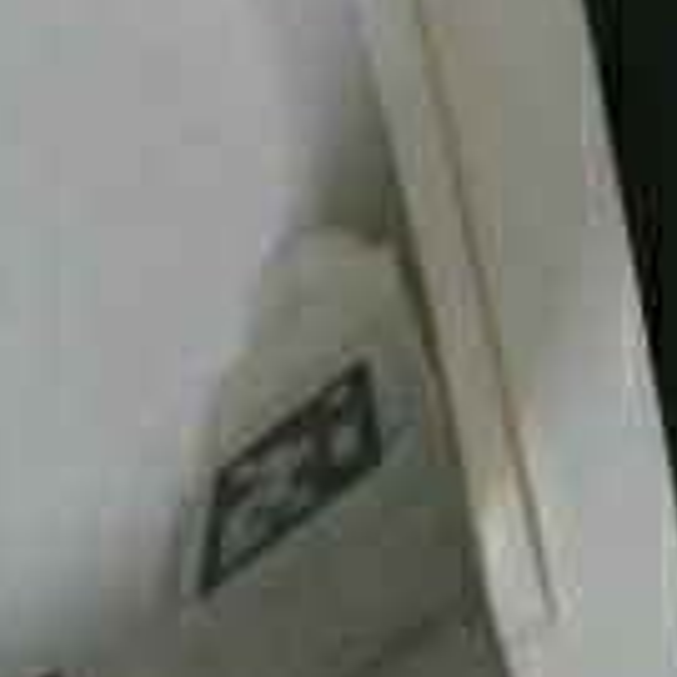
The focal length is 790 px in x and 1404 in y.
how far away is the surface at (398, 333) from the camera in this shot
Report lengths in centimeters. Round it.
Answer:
about 10 cm
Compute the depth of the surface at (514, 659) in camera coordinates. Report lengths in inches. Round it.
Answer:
about 5 in
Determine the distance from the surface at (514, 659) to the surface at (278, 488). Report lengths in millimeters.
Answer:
about 58 mm
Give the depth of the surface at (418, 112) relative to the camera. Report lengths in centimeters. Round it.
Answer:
about 11 cm
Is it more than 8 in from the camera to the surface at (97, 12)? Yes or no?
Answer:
no
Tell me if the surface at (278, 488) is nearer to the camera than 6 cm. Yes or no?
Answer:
no
